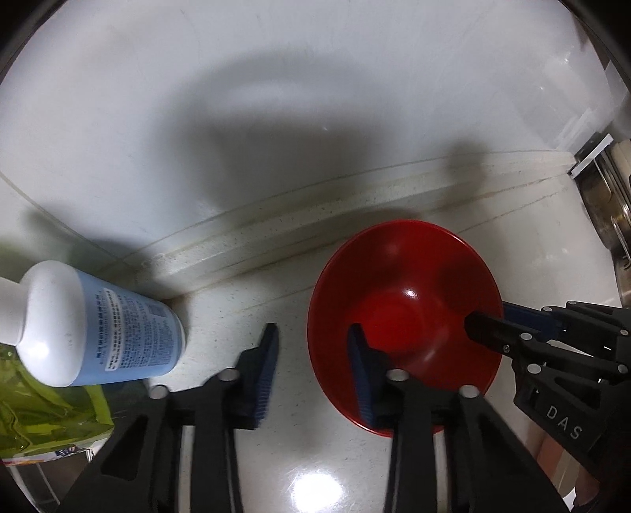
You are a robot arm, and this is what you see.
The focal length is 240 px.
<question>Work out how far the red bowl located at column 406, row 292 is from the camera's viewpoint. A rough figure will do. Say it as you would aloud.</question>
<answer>seventeen centimetres</answer>
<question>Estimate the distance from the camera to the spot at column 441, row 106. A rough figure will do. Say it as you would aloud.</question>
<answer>ten centimetres</answer>
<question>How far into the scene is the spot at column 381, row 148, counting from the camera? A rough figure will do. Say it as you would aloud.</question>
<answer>thirteen centimetres</answer>
